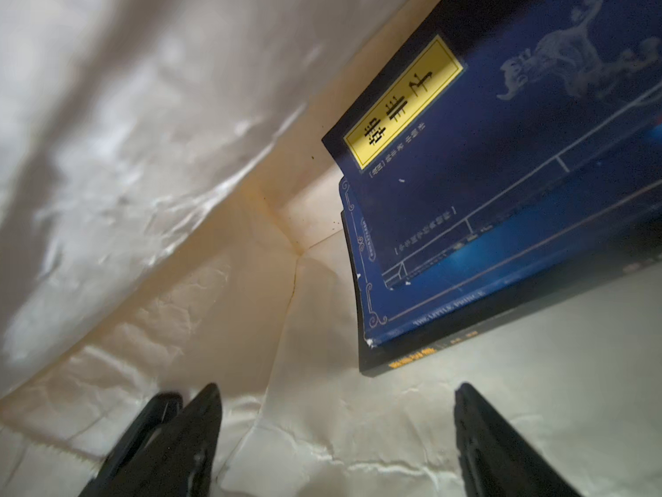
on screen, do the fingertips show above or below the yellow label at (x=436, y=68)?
below

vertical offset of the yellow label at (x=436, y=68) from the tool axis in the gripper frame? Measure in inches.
up by 3.5 inches

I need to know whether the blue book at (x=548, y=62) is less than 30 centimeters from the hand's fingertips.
yes

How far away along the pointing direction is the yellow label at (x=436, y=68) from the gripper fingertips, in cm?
15.4 centimeters

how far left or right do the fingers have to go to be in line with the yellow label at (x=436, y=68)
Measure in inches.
right by 2.4 inches

